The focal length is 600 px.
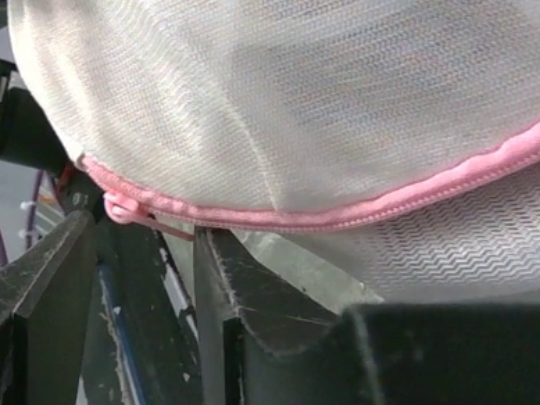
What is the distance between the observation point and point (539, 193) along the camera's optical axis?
0.375ft

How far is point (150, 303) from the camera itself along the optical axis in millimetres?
356

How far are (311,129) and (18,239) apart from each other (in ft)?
1.750

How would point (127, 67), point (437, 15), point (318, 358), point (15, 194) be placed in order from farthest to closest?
point (15, 194) > point (127, 67) > point (437, 15) > point (318, 358)

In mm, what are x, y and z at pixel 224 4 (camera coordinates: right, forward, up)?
(-9, 112, 37)

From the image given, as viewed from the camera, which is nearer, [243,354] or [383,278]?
[243,354]

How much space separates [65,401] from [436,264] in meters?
0.074

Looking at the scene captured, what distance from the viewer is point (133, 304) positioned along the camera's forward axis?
371 millimetres

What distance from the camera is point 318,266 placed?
26.1 cm

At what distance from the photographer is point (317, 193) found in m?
0.121

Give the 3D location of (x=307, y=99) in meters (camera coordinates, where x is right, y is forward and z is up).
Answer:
(0.006, 0.113, 0.019)

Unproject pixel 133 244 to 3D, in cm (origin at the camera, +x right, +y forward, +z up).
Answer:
(-9.0, 38.8, -2.8)

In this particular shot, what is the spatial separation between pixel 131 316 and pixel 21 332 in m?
0.306

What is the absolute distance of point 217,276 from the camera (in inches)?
3.90

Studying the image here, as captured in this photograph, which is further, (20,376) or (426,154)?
(426,154)

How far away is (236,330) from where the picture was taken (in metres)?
0.077

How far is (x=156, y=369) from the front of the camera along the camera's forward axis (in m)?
0.338

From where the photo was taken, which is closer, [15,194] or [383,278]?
[383,278]

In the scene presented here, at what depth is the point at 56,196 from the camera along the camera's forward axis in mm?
500

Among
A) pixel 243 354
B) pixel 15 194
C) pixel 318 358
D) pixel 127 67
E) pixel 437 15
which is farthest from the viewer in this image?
pixel 15 194

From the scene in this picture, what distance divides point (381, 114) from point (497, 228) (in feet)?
0.098

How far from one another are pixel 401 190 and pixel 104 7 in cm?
7.2
